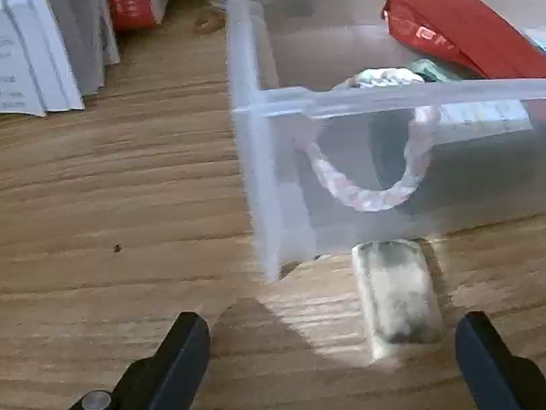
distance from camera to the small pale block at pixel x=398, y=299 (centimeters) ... 13
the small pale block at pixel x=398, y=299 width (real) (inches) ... 1
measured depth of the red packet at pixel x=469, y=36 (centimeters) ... 18
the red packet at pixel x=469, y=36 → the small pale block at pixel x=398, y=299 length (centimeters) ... 13
